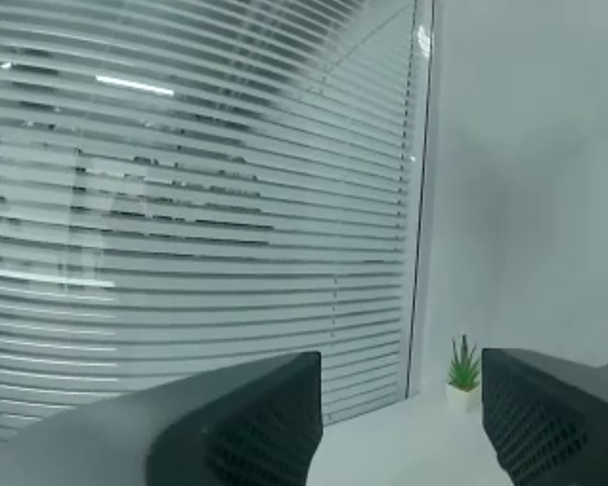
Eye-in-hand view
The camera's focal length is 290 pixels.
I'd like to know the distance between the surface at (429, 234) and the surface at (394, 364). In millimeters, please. About 282 mm, straight-line.
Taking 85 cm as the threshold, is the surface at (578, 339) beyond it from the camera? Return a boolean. False
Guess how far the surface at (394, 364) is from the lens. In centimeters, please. 56.4 cm, roughly.
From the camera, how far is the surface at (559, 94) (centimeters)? It's roughly 37.7 cm from the lens.
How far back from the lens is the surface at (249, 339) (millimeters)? It's about 466 mm away.
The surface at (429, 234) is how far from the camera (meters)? The surface at (429, 234) sits about 0.530 m away.
